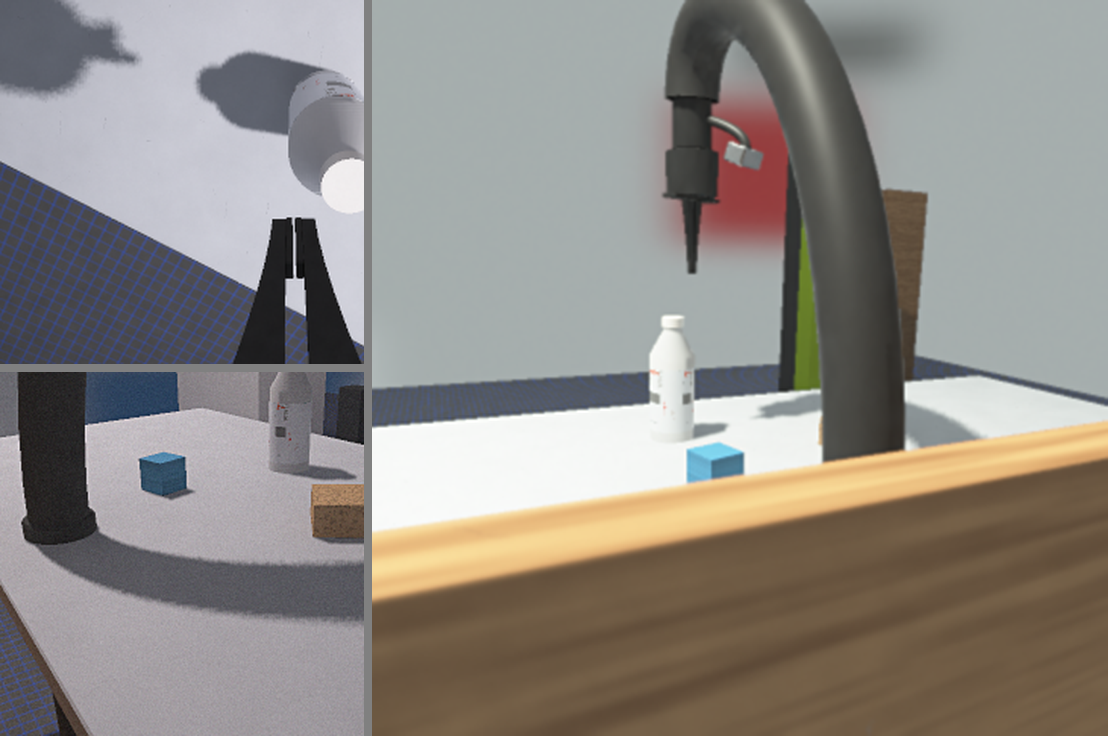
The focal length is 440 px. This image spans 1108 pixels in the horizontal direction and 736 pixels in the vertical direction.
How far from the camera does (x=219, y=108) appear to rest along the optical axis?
393 millimetres

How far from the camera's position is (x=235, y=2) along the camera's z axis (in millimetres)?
355

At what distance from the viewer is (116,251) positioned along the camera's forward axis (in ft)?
4.69

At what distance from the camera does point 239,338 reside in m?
1.47

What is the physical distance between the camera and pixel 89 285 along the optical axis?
59.12 inches

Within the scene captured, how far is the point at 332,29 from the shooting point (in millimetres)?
343

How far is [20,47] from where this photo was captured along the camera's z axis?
0.41 metres
